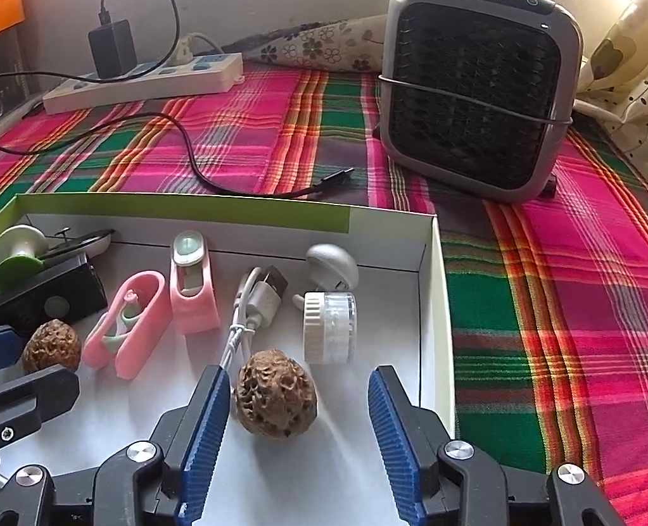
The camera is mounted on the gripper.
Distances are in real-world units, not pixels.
line length the point at <517, 425> to the point at <198, 100>:
14.8 inches
the point at <396, 351> depth estimate:
6.1 inches
the point at <143, 331> depth:
5.7 inches
distance camera to the point at <505, 200>:
8.9 inches
the point at <198, 100> depth beyond the point at <536, 91>:
7.1 inches
